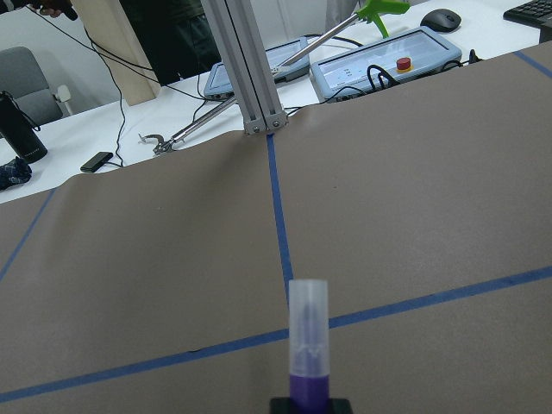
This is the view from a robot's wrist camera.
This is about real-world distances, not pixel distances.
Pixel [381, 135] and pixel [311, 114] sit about 144 mm from each other.
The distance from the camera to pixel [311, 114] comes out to 649 mm.
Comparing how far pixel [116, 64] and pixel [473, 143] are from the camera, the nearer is pixel [473, 143].
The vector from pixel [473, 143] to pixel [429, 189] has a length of 96 mm.
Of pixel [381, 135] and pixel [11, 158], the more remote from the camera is pixel [11, 158].
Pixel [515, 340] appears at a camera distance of 295 mm.
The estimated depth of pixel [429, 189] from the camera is 442 mm.
